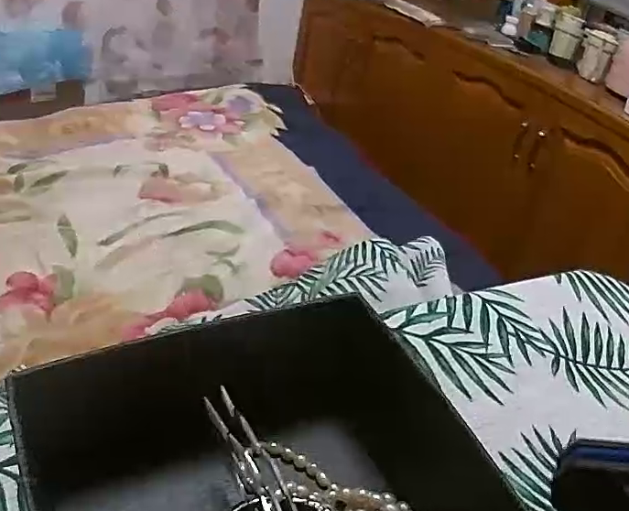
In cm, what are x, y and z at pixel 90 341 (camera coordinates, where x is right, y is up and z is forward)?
(-25.8, -8.8, 60.9)

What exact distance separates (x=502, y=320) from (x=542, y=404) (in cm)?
6.2

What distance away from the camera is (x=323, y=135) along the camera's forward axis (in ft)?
4.117

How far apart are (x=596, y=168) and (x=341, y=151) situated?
1.894 feet

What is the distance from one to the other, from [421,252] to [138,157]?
0.573 meters

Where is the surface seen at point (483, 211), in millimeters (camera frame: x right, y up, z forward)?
(455, 135, 1495)

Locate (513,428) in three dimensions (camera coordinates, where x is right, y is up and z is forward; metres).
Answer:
(0.093, -0.077, 0.241)

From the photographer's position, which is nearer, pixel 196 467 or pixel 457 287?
pixel 196 467

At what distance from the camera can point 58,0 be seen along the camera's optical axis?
157.9cm

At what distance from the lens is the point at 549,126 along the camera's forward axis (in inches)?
50.03

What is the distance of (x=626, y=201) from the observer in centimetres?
111.9

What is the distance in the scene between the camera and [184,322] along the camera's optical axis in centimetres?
65.6

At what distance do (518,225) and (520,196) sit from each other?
78mm

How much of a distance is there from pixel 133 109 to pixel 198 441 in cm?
115.8

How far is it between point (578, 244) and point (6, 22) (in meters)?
1.775

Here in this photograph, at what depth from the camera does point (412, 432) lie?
185 millimetres

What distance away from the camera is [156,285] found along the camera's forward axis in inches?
28.44

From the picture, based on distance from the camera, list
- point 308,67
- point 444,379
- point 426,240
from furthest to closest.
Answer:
1. point 308,67
2. point 426,240
3. point 444,379

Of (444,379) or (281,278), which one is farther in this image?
(281,278)

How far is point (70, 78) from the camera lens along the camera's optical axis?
1.623 metres

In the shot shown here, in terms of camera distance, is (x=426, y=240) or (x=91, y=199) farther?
(x=91, y=199)

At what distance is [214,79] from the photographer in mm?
1977

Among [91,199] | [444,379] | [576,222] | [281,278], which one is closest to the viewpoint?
[444,379]
